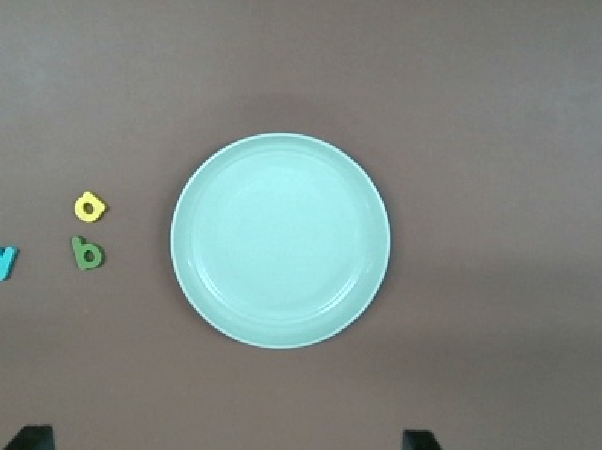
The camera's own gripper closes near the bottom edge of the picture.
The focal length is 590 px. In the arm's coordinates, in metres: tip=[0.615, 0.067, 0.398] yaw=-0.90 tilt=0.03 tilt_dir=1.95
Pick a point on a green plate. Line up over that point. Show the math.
Green plate: at (280, 240)
Going straight down, the gripper lands at: (268, 246)
Offset right in the image ≈ 0.012 m
Offset up in the image ≈ 0.006 m
Image right, in the arm's axes = (cos(yaw), sin(yaw)) = (cos(-0.90), sin(-0.90)) = (0.622, -0.783)
Image up, in the arm's axes = (-sin(yaw), cos(yaw)) = (0.783, 0.622)
Move = offset right · image right + offset up · image up = 0.012 · (0.622, -0.783) + 0.006 · (0.783, 0.622) = (0.012, -0.006) m
Target = tip + move = (0.615, 0.067) + (0.012, -0.006) = (0.627, 0.061) m
Length of the move = √(0.012² + (-0.006)²) = 0.013 m
Already lined up (within 0.02 m)? 0.013 < 0.02, so yes
